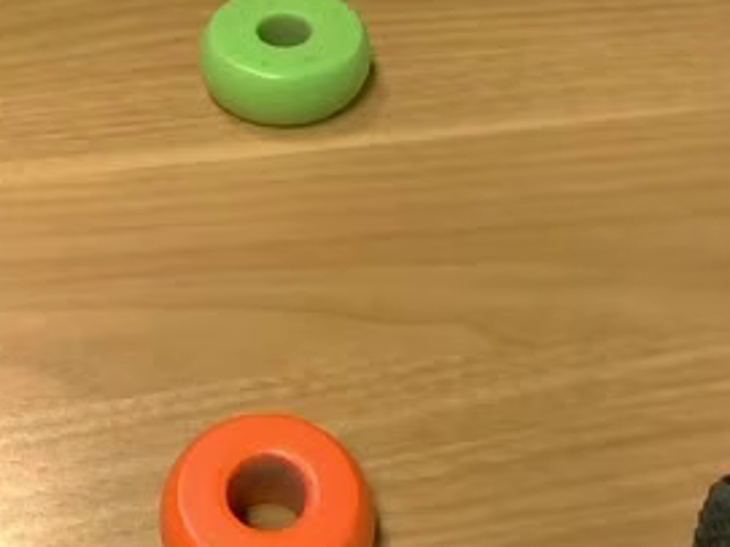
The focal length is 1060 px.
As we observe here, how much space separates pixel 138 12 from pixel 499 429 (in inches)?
7.60

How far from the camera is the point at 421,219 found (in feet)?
0.970

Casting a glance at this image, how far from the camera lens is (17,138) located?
306 millimetres

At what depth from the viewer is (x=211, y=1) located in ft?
1.182

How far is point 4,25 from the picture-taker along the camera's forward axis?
1.128 feet

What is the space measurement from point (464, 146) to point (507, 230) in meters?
0.034

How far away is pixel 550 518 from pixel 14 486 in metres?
0.117

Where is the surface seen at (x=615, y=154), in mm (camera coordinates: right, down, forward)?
(71, -35, 319)

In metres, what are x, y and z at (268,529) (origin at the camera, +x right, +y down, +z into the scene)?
(-0.021, 0.053, 0.226)

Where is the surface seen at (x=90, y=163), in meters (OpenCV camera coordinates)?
(-0.081, -0.032, 0.301)

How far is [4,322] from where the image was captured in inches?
10.26

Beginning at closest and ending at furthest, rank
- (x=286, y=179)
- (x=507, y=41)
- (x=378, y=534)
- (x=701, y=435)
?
(x=378, y=534)
(x=701, y=435)
(x=286, y=179)
(x=507, y=41)

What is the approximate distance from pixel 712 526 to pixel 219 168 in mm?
233

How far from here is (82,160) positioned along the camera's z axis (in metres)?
0.302

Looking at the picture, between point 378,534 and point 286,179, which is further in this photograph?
point 286,179

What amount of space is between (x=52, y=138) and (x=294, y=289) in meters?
0.093

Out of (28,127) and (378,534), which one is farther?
(28,127)

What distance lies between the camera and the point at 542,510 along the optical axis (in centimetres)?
24.0

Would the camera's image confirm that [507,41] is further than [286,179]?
Yes

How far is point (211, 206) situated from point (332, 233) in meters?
0.035

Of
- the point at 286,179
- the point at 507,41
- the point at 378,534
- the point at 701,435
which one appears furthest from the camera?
the point at 507,41

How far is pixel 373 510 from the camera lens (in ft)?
0.773

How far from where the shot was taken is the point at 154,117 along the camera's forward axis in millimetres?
317
